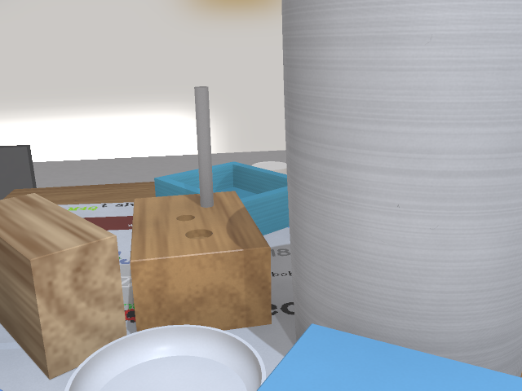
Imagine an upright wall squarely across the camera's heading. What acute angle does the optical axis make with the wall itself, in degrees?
73
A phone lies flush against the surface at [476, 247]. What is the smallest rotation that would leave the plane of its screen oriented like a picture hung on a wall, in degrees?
2
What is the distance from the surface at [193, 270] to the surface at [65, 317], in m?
0.057
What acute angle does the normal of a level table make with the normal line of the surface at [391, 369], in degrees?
0
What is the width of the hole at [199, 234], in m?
0.014
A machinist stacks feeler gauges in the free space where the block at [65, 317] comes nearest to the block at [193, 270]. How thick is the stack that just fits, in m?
0.005
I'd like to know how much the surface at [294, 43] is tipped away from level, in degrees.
89
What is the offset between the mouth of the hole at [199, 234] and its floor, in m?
0.004
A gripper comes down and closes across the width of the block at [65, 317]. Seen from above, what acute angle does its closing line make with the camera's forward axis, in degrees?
46
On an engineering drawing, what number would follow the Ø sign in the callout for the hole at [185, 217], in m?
0.010
